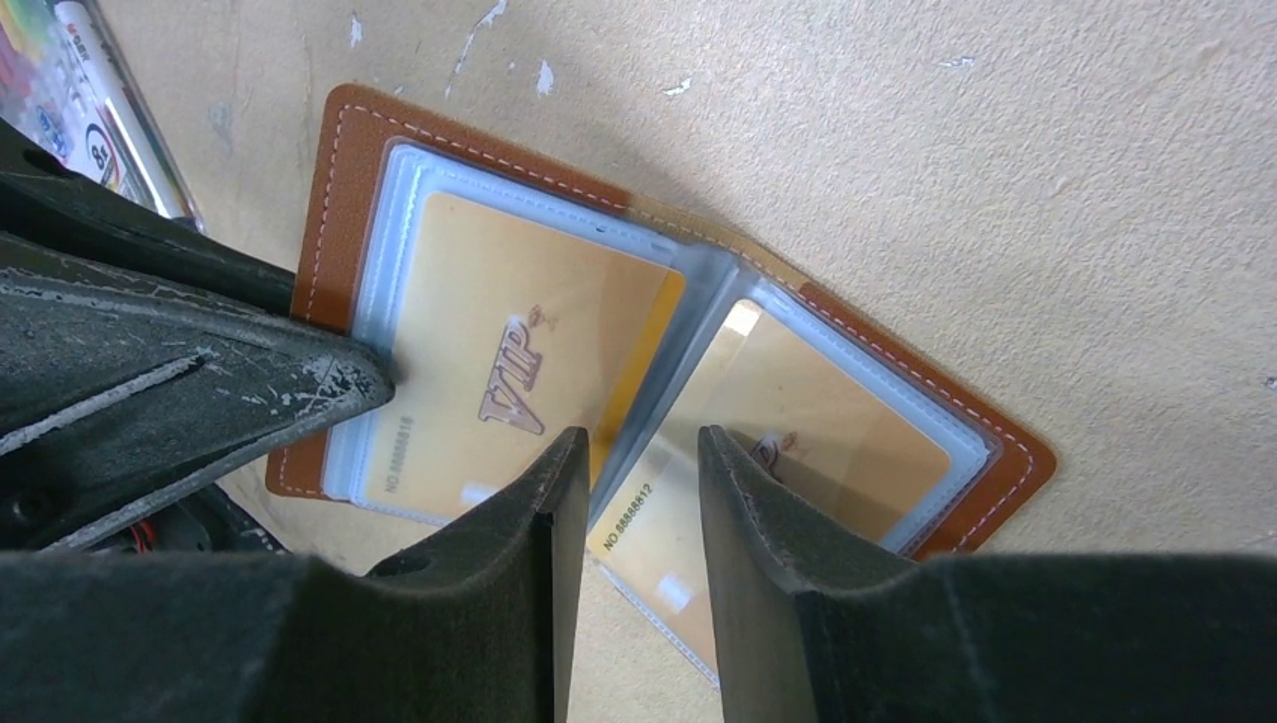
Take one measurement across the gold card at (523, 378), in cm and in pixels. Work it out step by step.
Physical size ≈ 5.3 cm
Edge pixels: (393, 345), (628, 406)
Size in pixels = √((628 - 393)² + (406 - 345)²) = 243 px
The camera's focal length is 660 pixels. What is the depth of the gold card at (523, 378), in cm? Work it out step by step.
Depth = focal length × physical size / size in pixels = 660 × 5.3 / 243 = 14.4 cm
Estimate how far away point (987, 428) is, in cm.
12.2
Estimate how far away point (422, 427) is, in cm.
15.2
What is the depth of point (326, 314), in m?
0.134
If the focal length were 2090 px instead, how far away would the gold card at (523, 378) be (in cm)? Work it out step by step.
Depth = focal length × physical size / size in pixels = 2090 × 5.3 / 243 = 45.6 cm
